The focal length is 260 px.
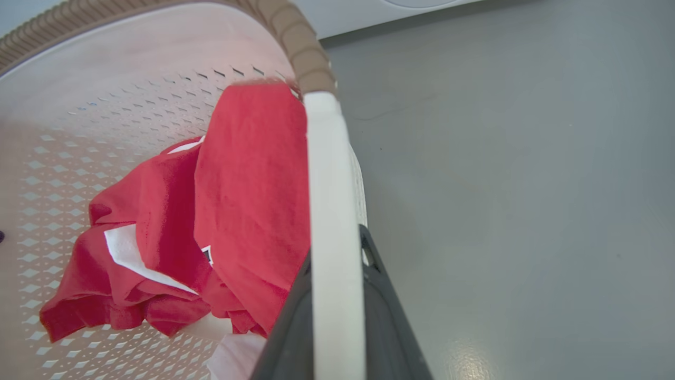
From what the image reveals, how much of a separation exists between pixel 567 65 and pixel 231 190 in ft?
0.93

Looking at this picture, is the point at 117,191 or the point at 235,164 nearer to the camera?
the point at 235,164

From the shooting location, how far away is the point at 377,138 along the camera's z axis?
0.26 meters

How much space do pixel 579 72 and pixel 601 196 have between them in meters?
0.10

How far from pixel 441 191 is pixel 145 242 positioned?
23.2 cm

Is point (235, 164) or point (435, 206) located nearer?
point (235, 164)

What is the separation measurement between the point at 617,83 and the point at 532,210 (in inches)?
4.89

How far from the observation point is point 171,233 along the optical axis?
0.536ft

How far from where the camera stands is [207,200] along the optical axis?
13.9 centimetres

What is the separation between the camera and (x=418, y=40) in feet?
0.83

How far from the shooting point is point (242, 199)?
0.420ft

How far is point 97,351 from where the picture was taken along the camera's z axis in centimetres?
20.3

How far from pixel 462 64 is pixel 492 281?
0.645ft

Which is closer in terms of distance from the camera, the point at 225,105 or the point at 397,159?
the point at 225,105

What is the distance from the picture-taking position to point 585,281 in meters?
0.19

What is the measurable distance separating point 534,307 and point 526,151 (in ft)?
0.41

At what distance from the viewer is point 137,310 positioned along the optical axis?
0.708 feet

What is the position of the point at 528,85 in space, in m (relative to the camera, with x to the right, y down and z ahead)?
(0.166, -0.092, 0.217)

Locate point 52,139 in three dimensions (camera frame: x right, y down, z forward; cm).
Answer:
(-23.0, -4.2, 19.4)

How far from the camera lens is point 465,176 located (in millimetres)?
227

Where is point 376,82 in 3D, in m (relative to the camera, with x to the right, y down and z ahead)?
(0.040, -0.110, 0.260)
